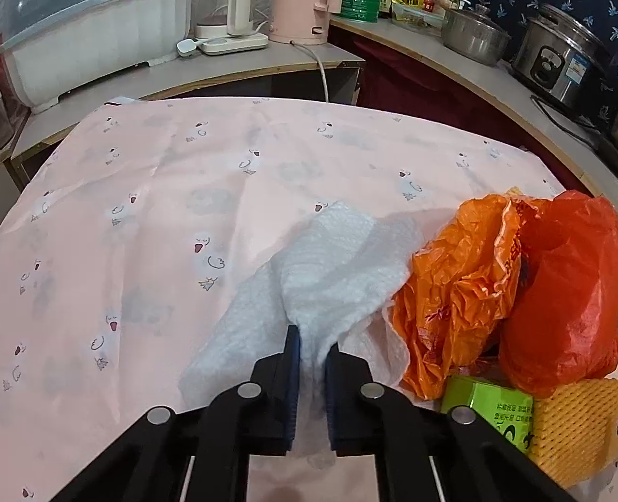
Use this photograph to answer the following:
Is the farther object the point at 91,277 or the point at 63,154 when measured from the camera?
the point at 63,154

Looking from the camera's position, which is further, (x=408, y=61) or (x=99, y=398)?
(x=408, y=61)

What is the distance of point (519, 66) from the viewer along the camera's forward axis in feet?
1.664

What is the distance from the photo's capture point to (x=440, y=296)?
0.427 ft

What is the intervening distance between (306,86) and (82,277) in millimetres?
510

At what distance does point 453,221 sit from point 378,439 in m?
0.103

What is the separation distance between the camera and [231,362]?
13.0cm

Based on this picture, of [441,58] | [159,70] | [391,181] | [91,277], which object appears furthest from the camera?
[441,58]

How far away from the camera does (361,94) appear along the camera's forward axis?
0.708 m

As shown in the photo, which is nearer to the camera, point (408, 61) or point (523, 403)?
point (523, 403)

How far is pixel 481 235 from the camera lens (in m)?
0.123

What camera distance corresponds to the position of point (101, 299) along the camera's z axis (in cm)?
15.2

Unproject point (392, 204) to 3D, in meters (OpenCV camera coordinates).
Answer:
(0.065, -0.036, 0.222)

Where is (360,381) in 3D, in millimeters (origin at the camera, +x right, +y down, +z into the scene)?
(16, 41, 86)

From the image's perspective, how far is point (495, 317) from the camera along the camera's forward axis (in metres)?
0.121

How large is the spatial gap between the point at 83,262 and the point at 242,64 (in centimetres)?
44.3

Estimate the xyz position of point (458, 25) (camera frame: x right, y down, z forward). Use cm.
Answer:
(36.0, -54.6, 49.3)

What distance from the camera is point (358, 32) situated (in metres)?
0.536

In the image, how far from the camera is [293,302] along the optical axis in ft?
0.420

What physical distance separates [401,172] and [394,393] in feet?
0.704

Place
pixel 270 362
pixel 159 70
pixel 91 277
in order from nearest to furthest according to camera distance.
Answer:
1. pixel 270 362
2. pixel 91 277
3. pixel 159 70

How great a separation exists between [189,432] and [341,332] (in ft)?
0.227

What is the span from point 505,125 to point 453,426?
0.514m
